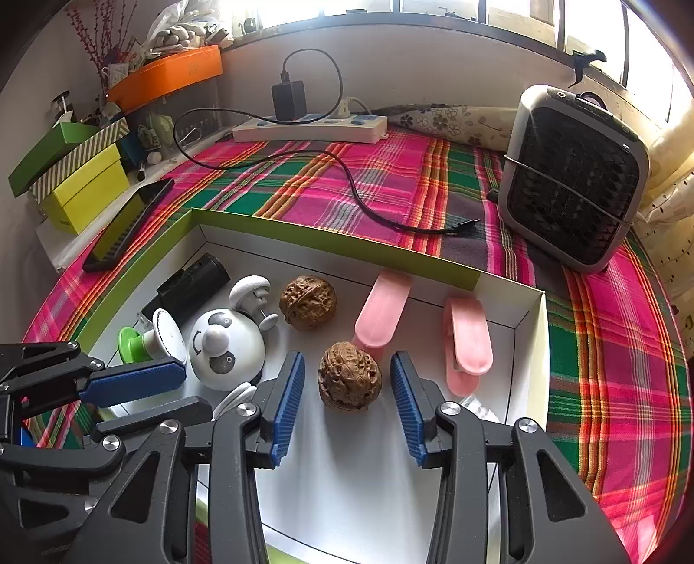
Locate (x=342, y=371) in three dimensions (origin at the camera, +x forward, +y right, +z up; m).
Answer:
(0.100, -0.001, -0.031)

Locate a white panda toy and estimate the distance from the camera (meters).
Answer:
(226,347), 0.117 meters

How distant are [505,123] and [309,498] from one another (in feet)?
1.441

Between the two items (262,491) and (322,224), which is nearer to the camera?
(262,491)

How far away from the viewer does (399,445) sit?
0.339 ft

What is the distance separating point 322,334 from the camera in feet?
0.466

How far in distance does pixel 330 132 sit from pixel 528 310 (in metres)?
0.338

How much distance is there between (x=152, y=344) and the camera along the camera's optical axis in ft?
0.366

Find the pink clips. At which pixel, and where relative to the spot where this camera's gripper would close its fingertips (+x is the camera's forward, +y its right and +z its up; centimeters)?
(382, 313), offset (-0.7, 1.6, 2.7)

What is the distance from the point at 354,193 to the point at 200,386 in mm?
194

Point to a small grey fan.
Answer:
(573, 178)

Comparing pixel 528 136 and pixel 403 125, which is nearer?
pixel 528 136

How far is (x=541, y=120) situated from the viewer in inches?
4.62

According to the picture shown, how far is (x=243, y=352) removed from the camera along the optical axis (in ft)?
0.396

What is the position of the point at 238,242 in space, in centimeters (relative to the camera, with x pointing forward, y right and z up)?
(18.1, -7.7, 3.6)

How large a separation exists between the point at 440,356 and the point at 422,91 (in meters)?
0.429

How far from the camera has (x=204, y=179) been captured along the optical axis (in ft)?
0.960

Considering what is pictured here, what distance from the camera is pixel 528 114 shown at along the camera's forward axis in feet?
0.404

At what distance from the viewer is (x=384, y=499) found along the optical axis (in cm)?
8.8

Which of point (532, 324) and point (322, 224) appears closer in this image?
point (532, 324)
